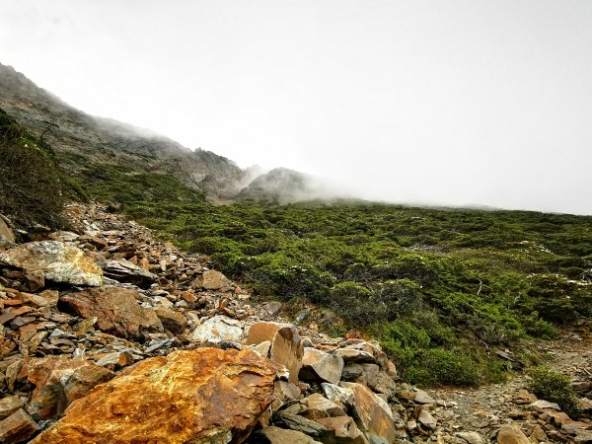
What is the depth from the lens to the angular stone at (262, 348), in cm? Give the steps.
Edge pixels: (249, 346), (271, 346)
Real size across the line of sight ≈ 33.4 cm
Size in the image = 271 - 249 = 22 px
Focal length ≈ 300 px
Depth = focal length * real size / size in the image = 300 * 33.4 / 22 = 455.5 cm
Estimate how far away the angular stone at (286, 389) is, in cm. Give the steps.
Edge pixels: (275, 387), (301, 394)
Real size across the line of sight ≈ 38.1 cm
Size in the image = sqrt((301 - 275)^2 + (394 - 387)^2) = 27 px
Depth = focal length * real size / size in the image = 300 * 38.1 / 27 = 423.3 cm
